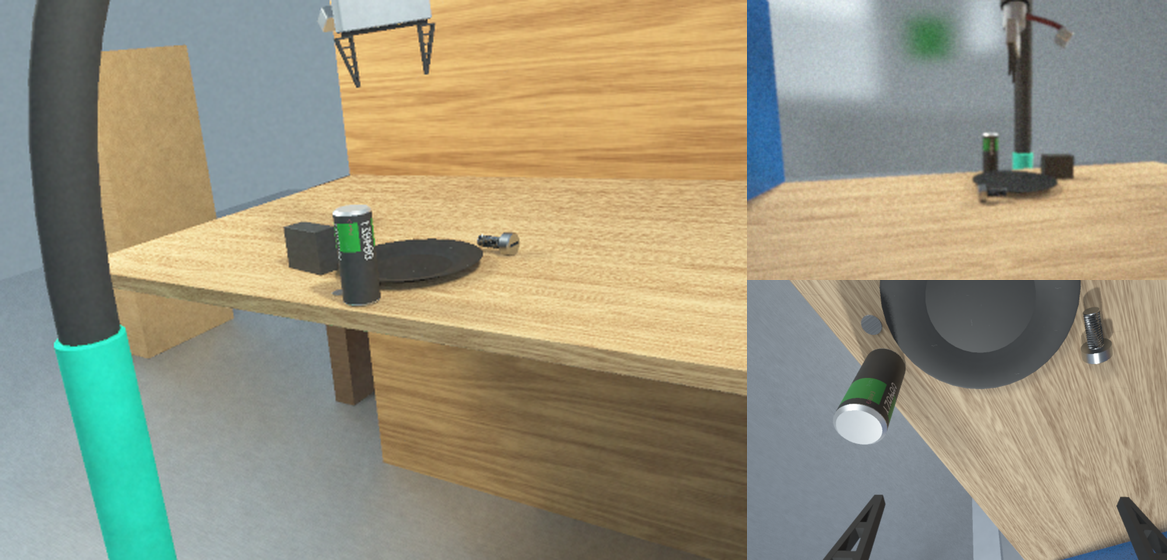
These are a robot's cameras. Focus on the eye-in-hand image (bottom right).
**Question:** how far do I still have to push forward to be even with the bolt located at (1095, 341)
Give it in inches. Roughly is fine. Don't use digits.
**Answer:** Eleven inches.

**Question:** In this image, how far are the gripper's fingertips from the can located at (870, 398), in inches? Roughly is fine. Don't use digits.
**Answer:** Eight inches.

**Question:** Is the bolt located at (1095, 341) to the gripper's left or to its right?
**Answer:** Right.

